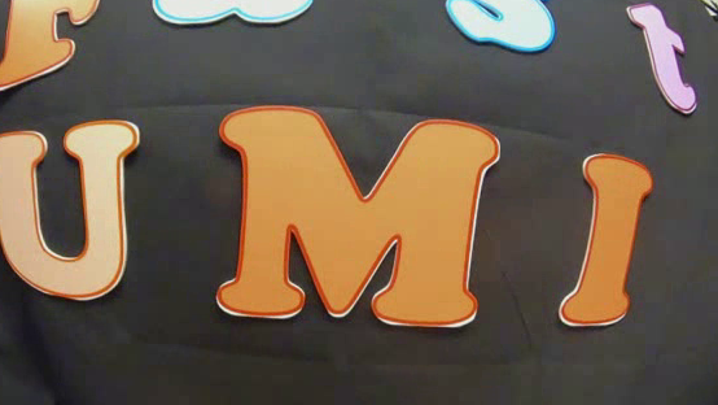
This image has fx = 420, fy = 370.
Input: Where along the depth axis is the spot at pixel (205,316), counting from the camera, in centimetres? Number only.
Output: 53.0
Input: How far off is the spot at pixel (500,83) from whoever took this picture, in centimetres? Number only.
Output: 57.3
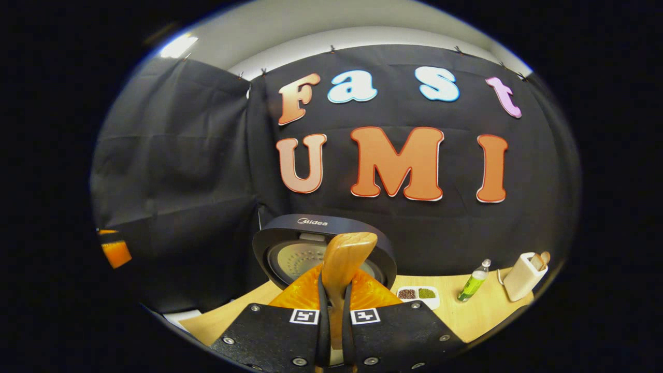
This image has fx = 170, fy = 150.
Input: Where along the depth axis is the wooden spoon at (344,259), counting from the camera, in centimetres? Number only.
Output: 10.1
Input: How far off is the spot at pixel (357,140) from whoever took this picture, in centimetres? Number only.
Output: 68.3
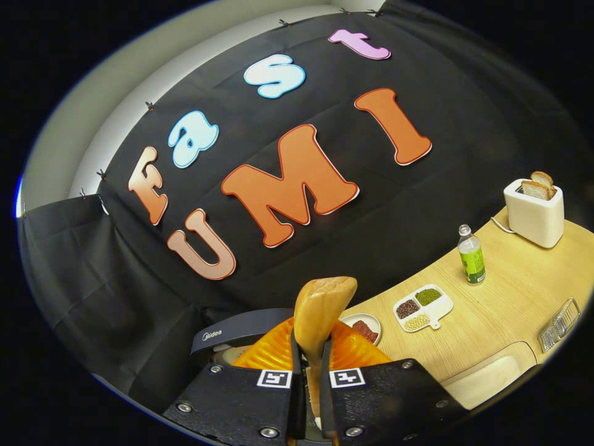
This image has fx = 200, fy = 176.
Input: Where along the depth axis is the spot at pixel (455,164), counting from the camera, in centimetres? Number only.
Output: 51.1
Input: How far off is the spot at pixel (171,352) from whoever took this picture, in centimetres? Number only.
Output: 56.0
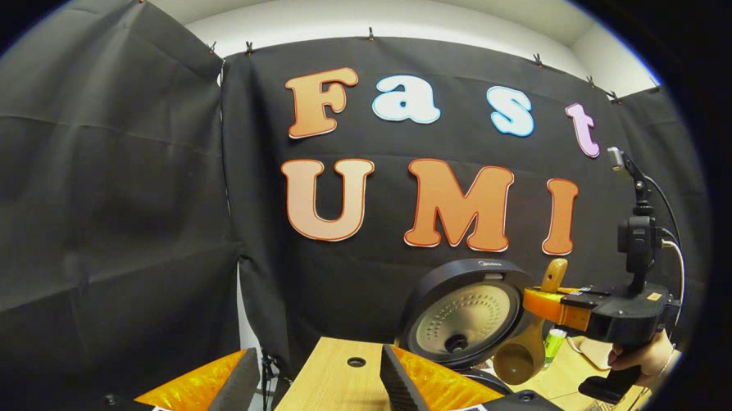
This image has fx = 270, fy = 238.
Input: Where along the depth axis is the rice cooker at (464,325), counting from the camera, in centimetres? Number only.
Output: 36.6
Input: How far off is the spot at pixel (284,164) from whoever took this picture, in centimetres? Number only.
Output: 90.9
